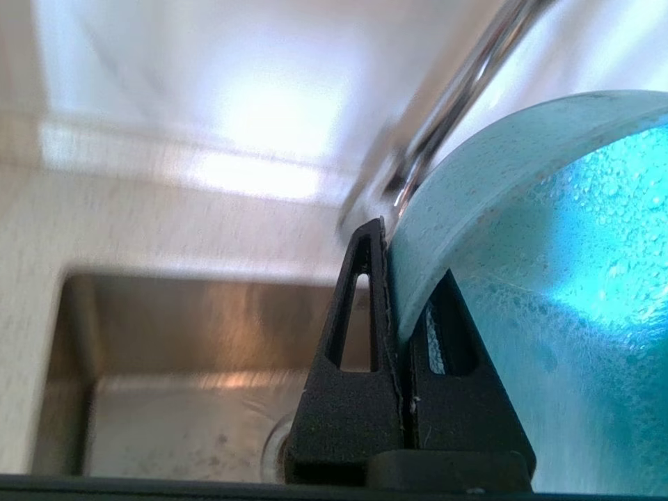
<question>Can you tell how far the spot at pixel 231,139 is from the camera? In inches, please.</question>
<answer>Around 16.0 inches</answer>
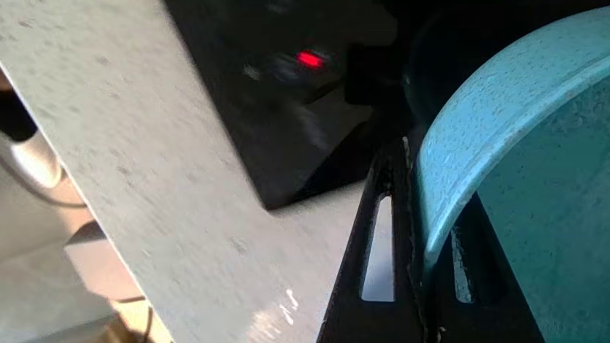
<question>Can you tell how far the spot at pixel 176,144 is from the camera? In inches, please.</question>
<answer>Around 10.9 inches</answer>
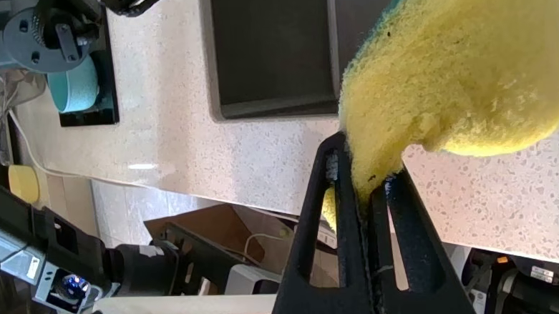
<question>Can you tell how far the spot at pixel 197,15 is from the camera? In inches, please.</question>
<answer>Around 23.1 inches</answer>
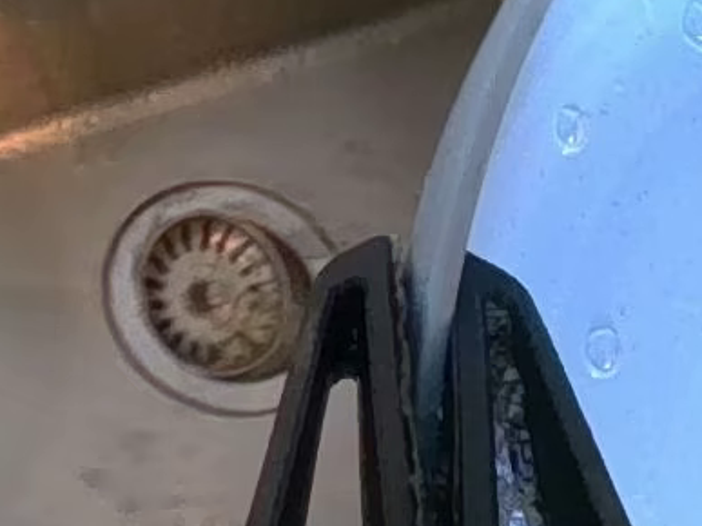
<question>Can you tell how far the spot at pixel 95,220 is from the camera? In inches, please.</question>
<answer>Around 20.9 inches</answer>
